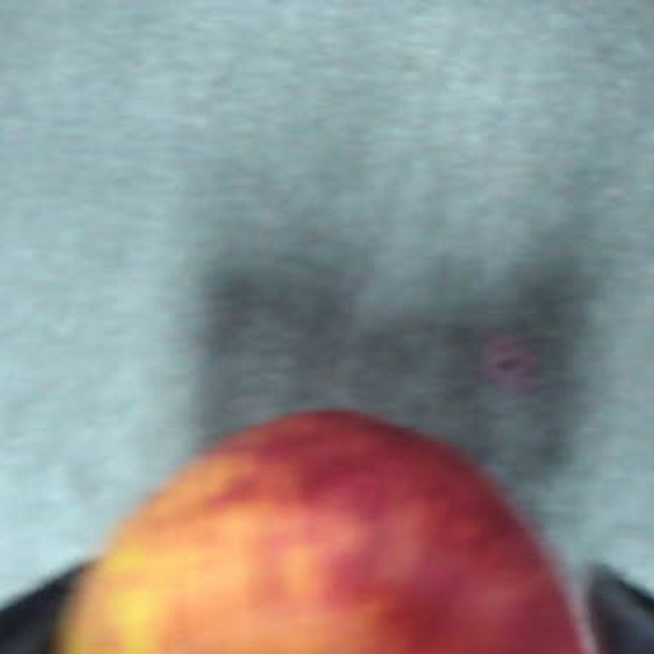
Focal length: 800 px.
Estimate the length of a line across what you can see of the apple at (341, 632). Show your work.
Actual span ~ 6.4 cm
Edges: (59, 632), (580, 632)
Apparent span = 580 - 59 = 521 px
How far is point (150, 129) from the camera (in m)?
0.146
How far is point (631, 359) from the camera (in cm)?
14.4
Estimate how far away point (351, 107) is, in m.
0.142
